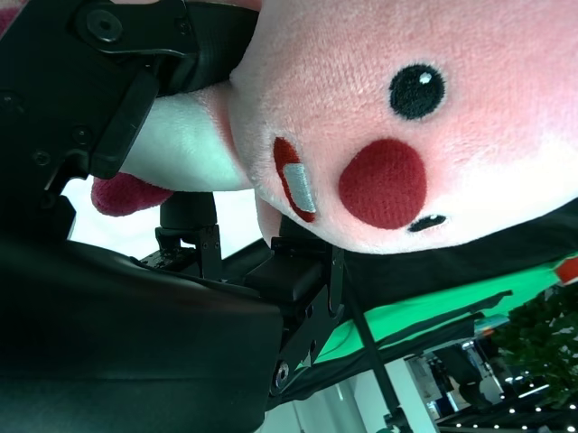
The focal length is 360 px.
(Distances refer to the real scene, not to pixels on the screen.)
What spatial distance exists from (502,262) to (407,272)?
0.189 meters

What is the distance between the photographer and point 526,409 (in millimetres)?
5380

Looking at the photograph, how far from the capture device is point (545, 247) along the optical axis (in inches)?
27.70

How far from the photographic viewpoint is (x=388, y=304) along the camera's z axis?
2.246ft

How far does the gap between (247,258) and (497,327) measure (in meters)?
1.081

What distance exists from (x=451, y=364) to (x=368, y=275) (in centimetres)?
221.0

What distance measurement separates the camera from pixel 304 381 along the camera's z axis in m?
0.886

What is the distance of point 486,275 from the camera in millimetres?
694

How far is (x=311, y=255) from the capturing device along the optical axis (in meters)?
0.120

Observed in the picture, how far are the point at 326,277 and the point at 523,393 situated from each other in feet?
22.191

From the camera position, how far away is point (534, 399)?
521.7 cm

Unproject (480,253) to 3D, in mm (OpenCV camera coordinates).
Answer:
(376, 68, 706)

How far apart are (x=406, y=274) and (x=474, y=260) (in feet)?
0.454

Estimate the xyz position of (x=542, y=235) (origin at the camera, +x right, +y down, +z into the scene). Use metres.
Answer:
(0.505, 0.034, 0.709)

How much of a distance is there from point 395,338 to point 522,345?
248.5 centimetres

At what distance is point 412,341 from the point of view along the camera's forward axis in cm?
96.0

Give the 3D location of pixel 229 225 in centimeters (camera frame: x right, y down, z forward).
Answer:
(-7.0, 0.8, 40.8)

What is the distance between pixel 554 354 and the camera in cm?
266.2
